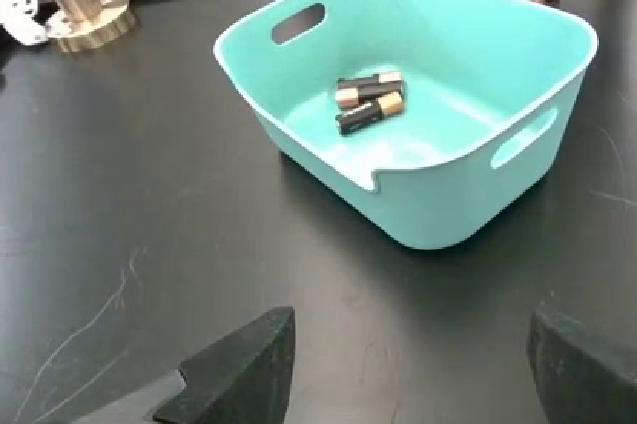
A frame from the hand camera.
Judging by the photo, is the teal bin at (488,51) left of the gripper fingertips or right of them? right
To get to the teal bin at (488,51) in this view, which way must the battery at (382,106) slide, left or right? right
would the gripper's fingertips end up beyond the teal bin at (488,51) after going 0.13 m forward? No
